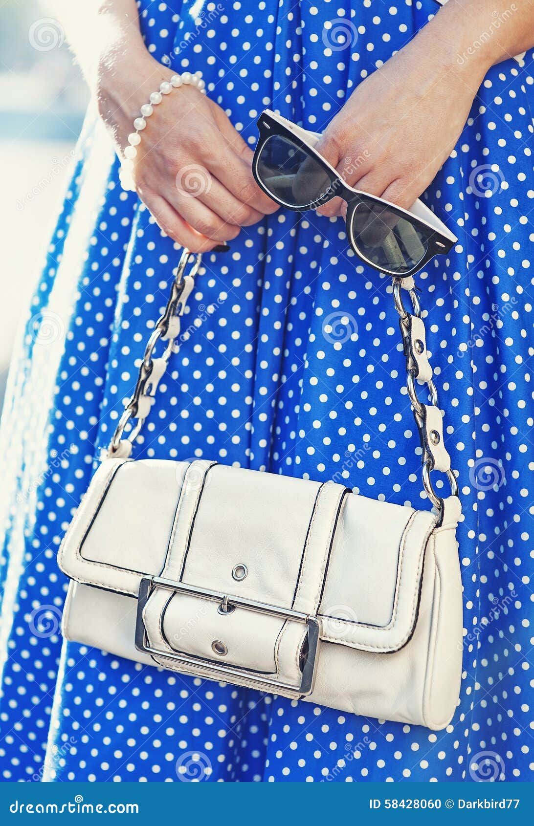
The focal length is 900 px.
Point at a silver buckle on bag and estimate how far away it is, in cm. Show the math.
Location: (228, 606)
Endpoints: (137, 603), (314, 662)
Size in the image = √((314 - 137)² + (662 - 603)²) = 187 px
Real size ≈ 11.1 cm
Depth = focal length · real size / size in the image = 900 · 11.1 / 187 = 53.4 cm
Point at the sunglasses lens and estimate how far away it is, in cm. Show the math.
Location: (388, 237)
Endpoints: (354, 213), (421, 260)
Size in the image = √((421 - 354)² + (260 - 213)²) = 82 px
Real size ≈ 4.9 cm
Depth = focal length · real size / size in the image = 900 · 4.9 / 82 = 53.8 cm
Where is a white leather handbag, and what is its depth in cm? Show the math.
Location: (274, 565)
Endpoints: (78, 509), (459, 621)
Size in the image = √((459 - 78)² + (621 - 509)²) = 397 px
Real size ≈ 23.9 cm
Depth = focal length · real size / size in the image = 900 · 23.9 / 397 = 54.2 cm
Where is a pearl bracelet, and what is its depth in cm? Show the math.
Location: (147, 113)
Endpoints: (119, 179), (184, 72)
Size in the image = √((184 - 119)² + (179 - 72)²) = 125 px
Real size ≈ 8.2 cm
Depth = focal length · real size / size in the image = 900 · 8.2 / 125 = 59.0 cm
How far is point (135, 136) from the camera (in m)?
0.590
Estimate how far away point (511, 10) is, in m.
0.560
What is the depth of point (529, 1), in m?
0.565
